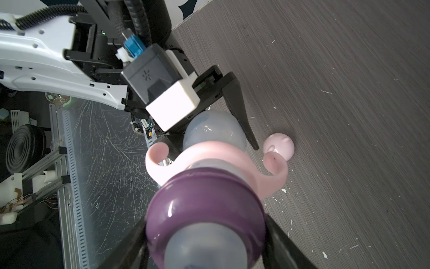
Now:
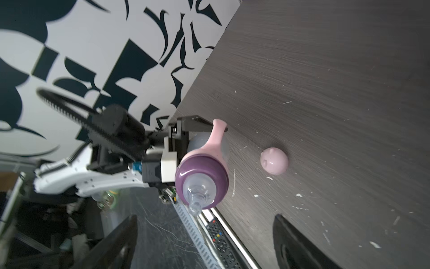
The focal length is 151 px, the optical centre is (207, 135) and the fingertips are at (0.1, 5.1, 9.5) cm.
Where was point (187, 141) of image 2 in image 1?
[217, 94]
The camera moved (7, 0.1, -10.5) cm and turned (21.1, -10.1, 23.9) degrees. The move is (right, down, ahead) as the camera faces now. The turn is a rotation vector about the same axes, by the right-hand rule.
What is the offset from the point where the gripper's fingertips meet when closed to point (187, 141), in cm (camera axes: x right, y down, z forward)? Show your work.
Same point in image 1: (217, 94)
Lens distortion: small
Without the rotation = (217, 94) rotated by (-21.1, 10.1, -23.9) degrees = (237, 143)
Shift in x = 237 − 187 = 50 px
Pixels from centre = 237 − 207 = 30 px
Depth = (focal length × move right − pixels from centre × move ahead) ÷ shift = (151 × 7 − 30 × (-10.5)) ÷ 50 = (1057 − (-315)) ÷ 50 = 1372 ÷ 50 = 27.4 cm
Right of the camera = (x − centre x) × depth ÷ focal length = (187 − 207) × 27.4 ÷ 151 = -3.6 cm
Down from the camera = (y − centre y) × depth ÷ focal length = (141 − 135) × 27.4 ÷ 151 = 1.1 cm
From the fingertips = (right, down, depth) − fingertips = (-3.6, 1.1, 27.4) − (0.1, 5.1, 9.5) = (-3.7, -4.0, 17.9) cm
Would the fingertips close on that exact spot? no
